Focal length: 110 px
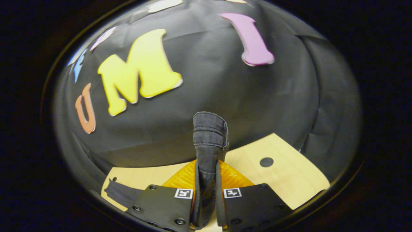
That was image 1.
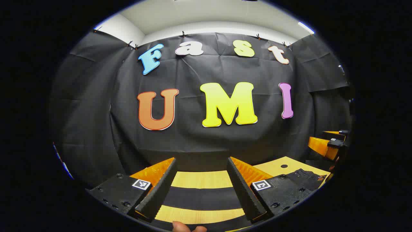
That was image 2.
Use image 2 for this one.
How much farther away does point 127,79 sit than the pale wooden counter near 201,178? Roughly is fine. Roughly 10 centimeters
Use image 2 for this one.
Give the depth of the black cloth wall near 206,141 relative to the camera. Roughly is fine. Roughly 57 centimeters
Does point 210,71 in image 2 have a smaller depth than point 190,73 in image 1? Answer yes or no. No
